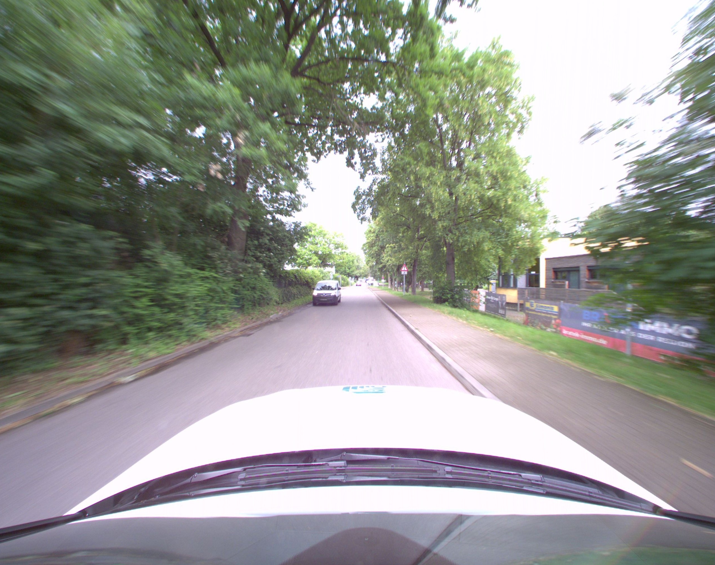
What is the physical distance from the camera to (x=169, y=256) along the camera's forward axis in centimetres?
688

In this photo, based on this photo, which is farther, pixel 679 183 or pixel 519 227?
pixel 519 227

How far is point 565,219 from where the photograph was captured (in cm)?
456

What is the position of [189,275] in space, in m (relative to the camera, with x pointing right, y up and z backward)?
(-4.44, 0.19, -7.21)

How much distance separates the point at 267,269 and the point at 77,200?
963cm

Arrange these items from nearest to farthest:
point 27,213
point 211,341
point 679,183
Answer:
point 679,183 < point 27,213 < point 211,341

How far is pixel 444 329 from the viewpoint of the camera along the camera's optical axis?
801 cm

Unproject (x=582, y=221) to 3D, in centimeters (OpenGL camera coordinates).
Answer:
(365, 97, -438)

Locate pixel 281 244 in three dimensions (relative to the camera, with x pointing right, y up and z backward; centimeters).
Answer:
(-377, 184, -1345)

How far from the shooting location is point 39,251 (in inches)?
156

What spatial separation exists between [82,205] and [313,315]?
998 centimetres

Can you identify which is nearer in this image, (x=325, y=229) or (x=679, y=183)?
(x=679, y=183)

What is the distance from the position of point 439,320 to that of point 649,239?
6247mm

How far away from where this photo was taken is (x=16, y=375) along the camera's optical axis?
385 cm

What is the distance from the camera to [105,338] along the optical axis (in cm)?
526

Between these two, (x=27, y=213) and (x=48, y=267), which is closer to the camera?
(x=27, y=213)

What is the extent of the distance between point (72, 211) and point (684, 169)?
26.9 ft

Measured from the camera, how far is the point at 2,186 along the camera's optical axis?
10.9 feet

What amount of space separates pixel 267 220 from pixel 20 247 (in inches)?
394

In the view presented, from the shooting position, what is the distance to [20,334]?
3712 mm

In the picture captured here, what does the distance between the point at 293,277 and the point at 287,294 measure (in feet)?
7.57

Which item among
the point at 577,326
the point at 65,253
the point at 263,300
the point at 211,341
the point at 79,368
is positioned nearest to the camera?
the point at 65,253

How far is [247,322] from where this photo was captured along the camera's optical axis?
9894mm
